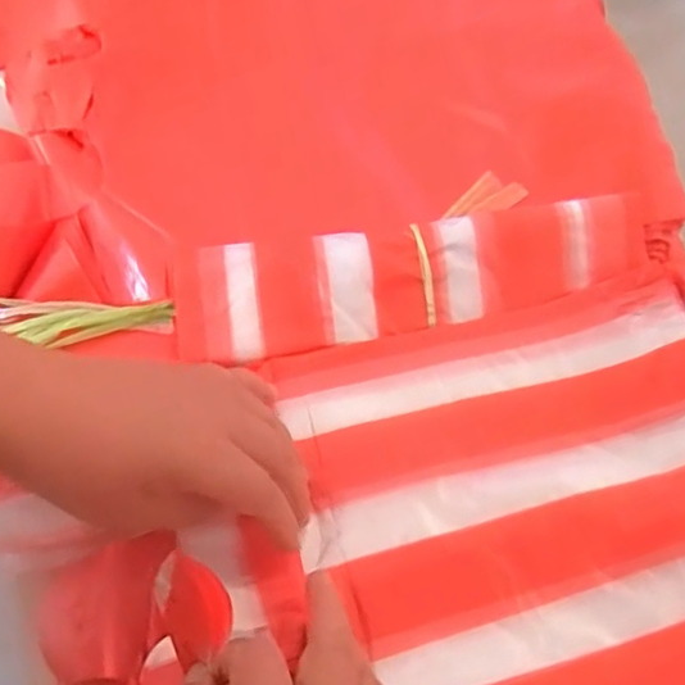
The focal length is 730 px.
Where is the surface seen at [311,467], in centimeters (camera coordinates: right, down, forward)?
(-1.8, 7.0, 40.7)

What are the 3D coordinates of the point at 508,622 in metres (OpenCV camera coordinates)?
(0.084, 0.142, 0.367)

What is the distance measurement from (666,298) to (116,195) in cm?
36.6

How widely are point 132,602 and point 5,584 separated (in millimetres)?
491

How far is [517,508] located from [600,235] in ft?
0.645

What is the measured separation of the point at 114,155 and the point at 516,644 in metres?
0.410

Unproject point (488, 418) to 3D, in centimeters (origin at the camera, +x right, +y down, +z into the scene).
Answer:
(8.6, 4.5, 43.1)

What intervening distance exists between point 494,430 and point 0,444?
26.5 cm

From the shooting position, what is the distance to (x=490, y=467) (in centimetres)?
41.1

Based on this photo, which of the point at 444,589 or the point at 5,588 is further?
the point at 5,588

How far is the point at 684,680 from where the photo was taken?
36.0cm

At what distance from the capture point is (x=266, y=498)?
334 mm

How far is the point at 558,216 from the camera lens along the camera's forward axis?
0.479 m

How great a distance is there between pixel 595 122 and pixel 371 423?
11.62 inches

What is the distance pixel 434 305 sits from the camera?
1.525 ft

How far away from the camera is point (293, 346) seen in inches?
17.54

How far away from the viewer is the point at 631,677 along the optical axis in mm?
360

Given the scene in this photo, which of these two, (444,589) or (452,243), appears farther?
(452,243)

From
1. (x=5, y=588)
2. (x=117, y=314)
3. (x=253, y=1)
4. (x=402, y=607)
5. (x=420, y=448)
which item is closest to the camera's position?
(x=402, y=607)

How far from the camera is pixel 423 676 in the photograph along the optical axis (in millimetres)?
353

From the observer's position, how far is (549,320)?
1.538ft

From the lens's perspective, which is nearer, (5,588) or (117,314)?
(117,314)

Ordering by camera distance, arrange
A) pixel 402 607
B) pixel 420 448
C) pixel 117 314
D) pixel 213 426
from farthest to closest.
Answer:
pixel 117 314 → pixel 420 448 → pixel 402 607 → pixel 213 426
